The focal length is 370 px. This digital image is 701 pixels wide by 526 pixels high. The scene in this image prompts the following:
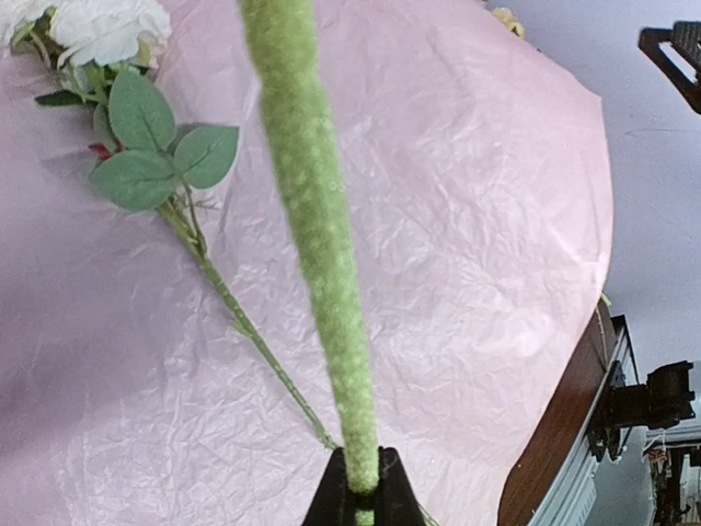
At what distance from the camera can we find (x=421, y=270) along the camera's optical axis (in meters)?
0.226

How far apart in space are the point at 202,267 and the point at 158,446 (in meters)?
0.098

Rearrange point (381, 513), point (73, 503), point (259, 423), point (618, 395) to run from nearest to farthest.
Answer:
1. point (381, 513)
2. point (73, 503)
3. point (259, 423)
4. point (618, 395)

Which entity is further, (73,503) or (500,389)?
(500,389)

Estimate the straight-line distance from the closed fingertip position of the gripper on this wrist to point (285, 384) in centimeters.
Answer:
11.4

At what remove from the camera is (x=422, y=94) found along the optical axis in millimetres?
199

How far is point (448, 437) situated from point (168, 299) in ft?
0.692

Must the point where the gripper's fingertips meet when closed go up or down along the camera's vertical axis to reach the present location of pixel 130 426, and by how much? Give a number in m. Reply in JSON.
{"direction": "down", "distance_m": 0.023}

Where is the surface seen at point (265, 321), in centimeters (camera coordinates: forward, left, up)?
(20.4, 5.3, -2.7)

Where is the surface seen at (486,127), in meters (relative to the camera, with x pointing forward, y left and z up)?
(0.202, -0.077, 0.089)

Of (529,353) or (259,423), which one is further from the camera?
(529,353)

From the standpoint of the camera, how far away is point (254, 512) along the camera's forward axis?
171 millimetres

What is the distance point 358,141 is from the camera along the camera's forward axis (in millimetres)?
209

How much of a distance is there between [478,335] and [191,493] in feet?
0.657

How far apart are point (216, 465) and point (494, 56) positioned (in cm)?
29.4

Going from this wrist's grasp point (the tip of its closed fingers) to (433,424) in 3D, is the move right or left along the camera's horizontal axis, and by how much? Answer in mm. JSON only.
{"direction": "right", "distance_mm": 51}

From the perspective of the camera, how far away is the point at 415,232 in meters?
0.223

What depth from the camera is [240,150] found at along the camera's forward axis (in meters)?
0.205

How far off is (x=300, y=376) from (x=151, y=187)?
13.3cm

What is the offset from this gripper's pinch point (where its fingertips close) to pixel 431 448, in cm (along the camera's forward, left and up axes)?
(15.2, -5.1, -7.4)

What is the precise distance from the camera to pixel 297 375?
0.209 metres

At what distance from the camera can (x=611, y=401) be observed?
456mm

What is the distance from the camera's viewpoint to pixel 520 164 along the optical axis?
0.210 meters

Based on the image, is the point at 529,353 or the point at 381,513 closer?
the point at 381,513

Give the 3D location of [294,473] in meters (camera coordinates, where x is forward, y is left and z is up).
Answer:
(0.192, 0.038, -0.117)

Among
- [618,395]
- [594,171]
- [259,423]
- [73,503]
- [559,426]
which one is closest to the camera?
[73,503]

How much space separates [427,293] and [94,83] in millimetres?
239
